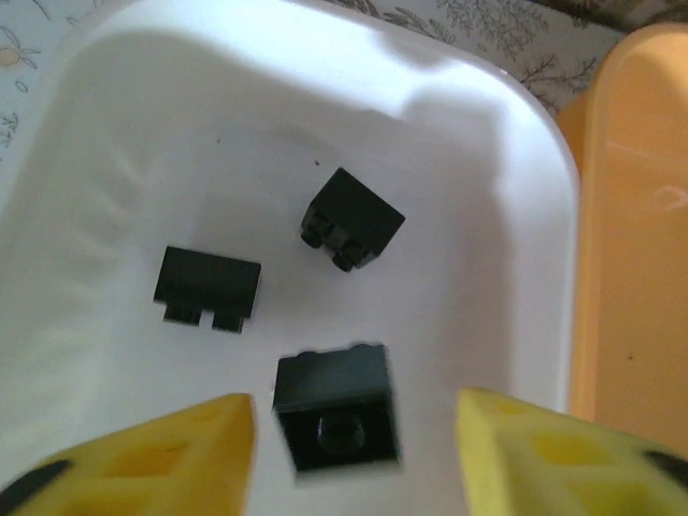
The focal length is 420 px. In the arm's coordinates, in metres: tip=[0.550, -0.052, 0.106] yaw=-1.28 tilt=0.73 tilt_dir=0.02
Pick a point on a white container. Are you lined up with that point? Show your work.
White container: at (505, 205)
Spot straight below the gripper: (310, 391)
Error right in the picture ~ 0.073 m
Error up in the picture ~ 0.070 m
Picture right, in the arm's axes = (cos(yaw), sin(yaw)) = (cos(-1.28), sin(-1.28)) = (0.287, -0.958)
Picture up, in the arm's axes = (-sin(yaw), cos(yaw)) = (0.958, 0.287)
Move = error right * picture right + error up * picture up = 0.073 * (0.287, -0.958) + 0.070 * (0.958, 0.287) = (0.088, -0.050) m
Target = tip + move = (0.550, -0.052) + (0.088, -0.050) = (0.638, -0.102) m
Distance to move = sqrt(0.088**2 + (-0.050)**2) = 0.101 m
Lined up (within 0.02 m)? 0.101 >= 0.02, so no
